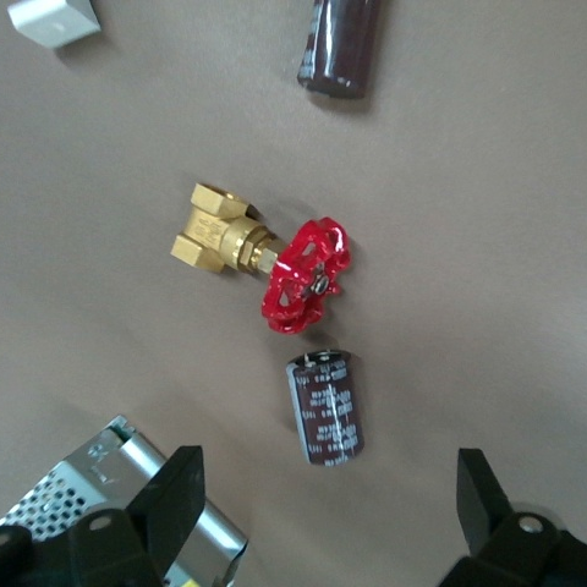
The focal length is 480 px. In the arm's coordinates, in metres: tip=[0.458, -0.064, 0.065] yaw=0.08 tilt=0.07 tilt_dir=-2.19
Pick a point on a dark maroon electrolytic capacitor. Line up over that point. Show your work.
Dark maroon electrolytic capacitor: at (324, 409)
Going straight down, the gripper lands at: (341, 421)
Gap right in the image ~ -0.007 m
Gap up in the image ~ 0.007 m
Image right, in the arm's axes = (cos(yaw), sin(yaw)) = (cos(0.08), sin(0.08)) = (0.997, 0.080)
Image up, in the arm's axes = (-sin(yaw), cos(yaw)) = (-0.080, 0.997)
Move = gap right * image right + gap up * image up = -0.007 * (0.997, 0.080) + 0.007 * (-0.080, 0.997) = (-0.008, 0.006) m
Target = tip + move = (0.458, -0.064) + (-0.008, 0.006) = (0.450, -0.058) m
Distance to move = sqrt((-0.008)**2 + 0.006**2) = 0.010 m
Lined up to begin with (within 0.02 m)? 0.010 < 0.02, so yes
